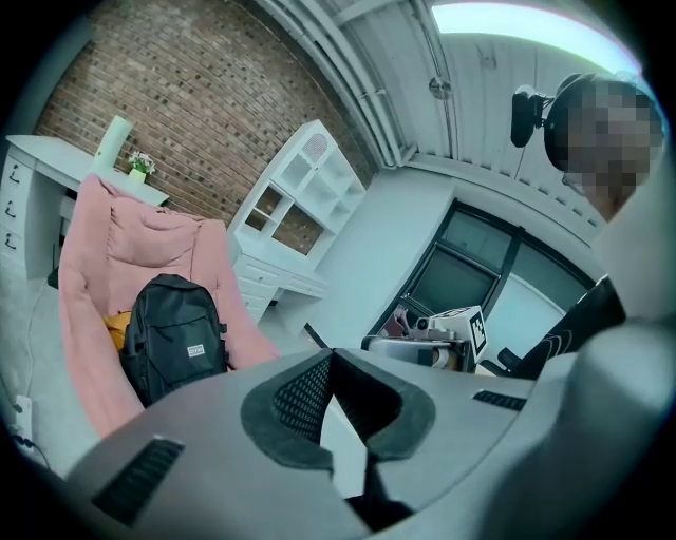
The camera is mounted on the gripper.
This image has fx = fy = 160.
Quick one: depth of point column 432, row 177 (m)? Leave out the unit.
1.71

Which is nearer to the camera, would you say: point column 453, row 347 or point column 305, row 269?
point column 453, row 347

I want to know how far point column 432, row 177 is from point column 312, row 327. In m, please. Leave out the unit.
2.49

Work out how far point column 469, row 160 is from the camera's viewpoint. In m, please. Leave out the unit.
1.38

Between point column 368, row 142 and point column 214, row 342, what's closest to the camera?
point column 214, row 342

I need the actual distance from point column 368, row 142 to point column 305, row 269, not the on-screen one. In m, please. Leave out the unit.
1.88

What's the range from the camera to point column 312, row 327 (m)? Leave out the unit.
1.97

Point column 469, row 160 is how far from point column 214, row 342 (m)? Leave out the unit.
2.75

